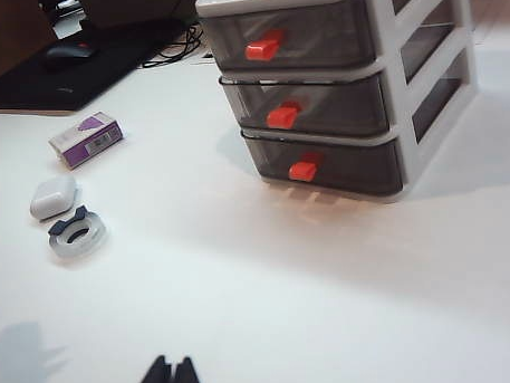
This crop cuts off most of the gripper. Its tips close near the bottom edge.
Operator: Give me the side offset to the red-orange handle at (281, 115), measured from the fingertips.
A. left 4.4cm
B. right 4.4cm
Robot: B.
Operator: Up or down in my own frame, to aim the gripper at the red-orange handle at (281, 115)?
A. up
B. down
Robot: B.
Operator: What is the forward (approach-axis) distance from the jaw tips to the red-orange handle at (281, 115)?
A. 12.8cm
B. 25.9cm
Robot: B.
